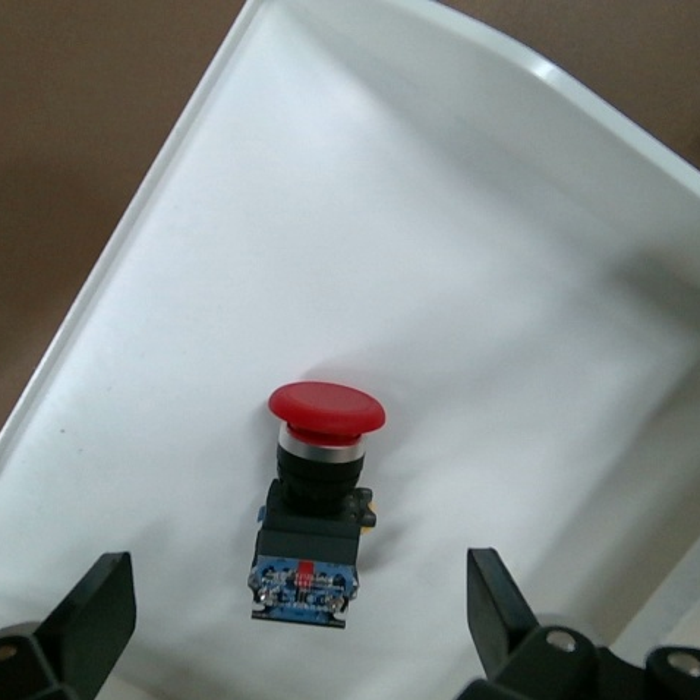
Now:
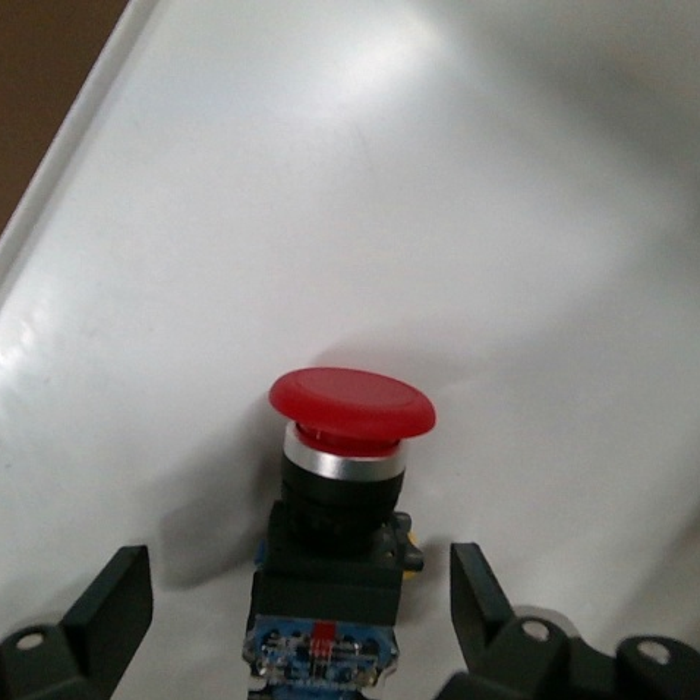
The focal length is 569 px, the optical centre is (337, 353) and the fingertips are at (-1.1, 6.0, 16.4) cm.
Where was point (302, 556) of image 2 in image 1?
[291, 515]
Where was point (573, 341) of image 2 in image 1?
[498, 365]
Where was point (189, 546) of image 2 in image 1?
[210, 508]
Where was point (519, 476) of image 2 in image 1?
[453, 461]
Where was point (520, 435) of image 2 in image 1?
[455, 431]
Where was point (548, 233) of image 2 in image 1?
[479, 286]
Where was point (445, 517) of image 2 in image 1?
[397, 491]
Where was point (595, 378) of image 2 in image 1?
[514, 392]
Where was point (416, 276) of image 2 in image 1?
[378, 315]
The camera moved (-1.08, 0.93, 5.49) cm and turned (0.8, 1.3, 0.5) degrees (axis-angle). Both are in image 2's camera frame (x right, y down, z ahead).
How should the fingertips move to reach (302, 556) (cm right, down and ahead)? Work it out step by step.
Same point in image 1: (291, 515)
Lens distortion: small
Corrected for the turn = (291, 515) rotated by (-0.8, -1.3, -0.5) degrees = (279, 524)
Parallax in y = 524 − 556 = -32 px
Pixels from centre = 524 − 353 = 171 px
Depth = (focal length × move down − pixels from centre × move ahead) / parallax = (569 × 0.93 − 171 × 5.49) / (-32) = (529.17 − 938.79) / (-32) = -409.62 / (-32) = 12.8 cm
Right of the camera = (x − centre x) × depth / focal length = (302 − 337) × 12.8 / 569 = -0.8 cm
Down from the camera = (y − centre y) × depth / focal length = (556 − 353) × 12.8 / 569 = 4.6 cm
From the fingertips = (right, down, depth) − fingertips = (-0.8, 4.6, 12.8) − (-1.1, 6.0, 16.4) = (0.3, -1.4, -3.6) cm
Between the fingers? maybe
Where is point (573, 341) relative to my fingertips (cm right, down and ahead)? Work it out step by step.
Same point in image 1: (498, 365)
Lens distortion: small
Corrected for the turn = (498, 365) rotated by (-0.8, -1.3, -0.5) degrees = (484, 372)
Parallax in x = 484 − 573 = -89 px
Pixels from centre = 484 − 337 = 147 px
Depth = (focal length × move right − pixels from centre × move ahead) / parallax = (569 × (-1.08) − 147 × 5.49) / (-89) = (-614.52 − 807.03) / (-89) = -1421.55 / (-89) = 16.0 cm
Right of the camera = (x − centre x) × depth / focal length = (573 − 337) × 16.0 / 569 = 6.6 cm
Down from the camera = (y − centre y) × depth / focal length = (341 − 353) × 16.0 / 569 = -0.3 cm
From the fingertips = (right, down, depth) − fingertips = (6.6, -0.3, 16.0) − (-1.1, 6.0, 16.4) = (7.7, -6.3, -0.4) cm
Between the fingers? no
